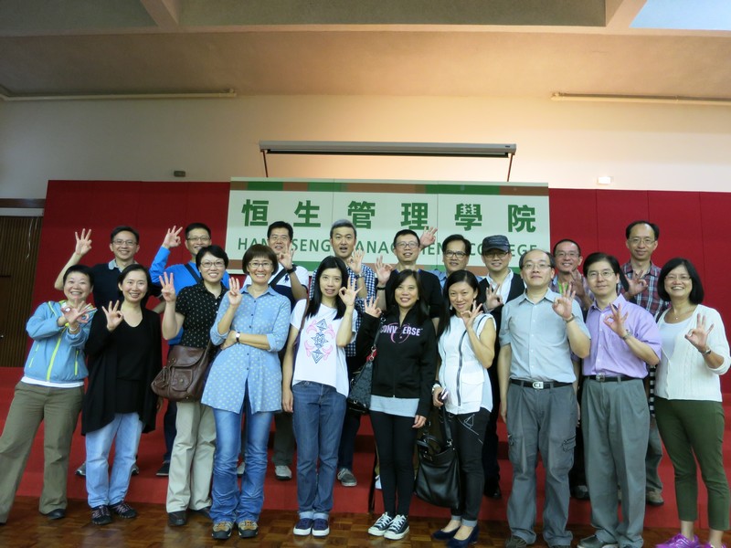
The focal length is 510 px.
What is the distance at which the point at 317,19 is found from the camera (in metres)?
4.79

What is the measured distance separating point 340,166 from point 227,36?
6.53ft

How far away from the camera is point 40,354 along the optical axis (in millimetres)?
2650

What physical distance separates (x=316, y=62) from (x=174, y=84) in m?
1.98

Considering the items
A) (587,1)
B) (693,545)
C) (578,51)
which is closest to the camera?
(693,545)

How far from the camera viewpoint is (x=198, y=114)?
683 centimetres

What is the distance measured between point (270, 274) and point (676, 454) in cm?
218

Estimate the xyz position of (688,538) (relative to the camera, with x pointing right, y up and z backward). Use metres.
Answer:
(1.49, -1.22, -2.35)

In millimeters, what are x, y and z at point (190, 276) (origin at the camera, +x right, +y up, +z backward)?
(-1056, -14, -3068)

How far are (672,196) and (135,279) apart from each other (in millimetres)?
5484

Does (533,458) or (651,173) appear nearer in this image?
(533,458)

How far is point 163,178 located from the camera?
673cm

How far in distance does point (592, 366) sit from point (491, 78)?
4.71m

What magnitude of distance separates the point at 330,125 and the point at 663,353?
519cm

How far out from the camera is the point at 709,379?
2381mm

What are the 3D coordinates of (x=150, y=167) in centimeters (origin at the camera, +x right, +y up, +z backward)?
(-286, 141, -675)

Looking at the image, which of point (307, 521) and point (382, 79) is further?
point (382, 79)

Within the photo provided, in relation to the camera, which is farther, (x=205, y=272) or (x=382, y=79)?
(x=382, y=79)

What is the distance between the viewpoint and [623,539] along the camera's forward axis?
2328 millimetres

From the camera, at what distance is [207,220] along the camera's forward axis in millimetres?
5844

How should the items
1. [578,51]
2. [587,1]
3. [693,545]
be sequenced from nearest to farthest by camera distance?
[693,545], [587,1], [578,51]

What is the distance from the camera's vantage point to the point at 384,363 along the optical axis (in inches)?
99.4

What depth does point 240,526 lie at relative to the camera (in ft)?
7.99
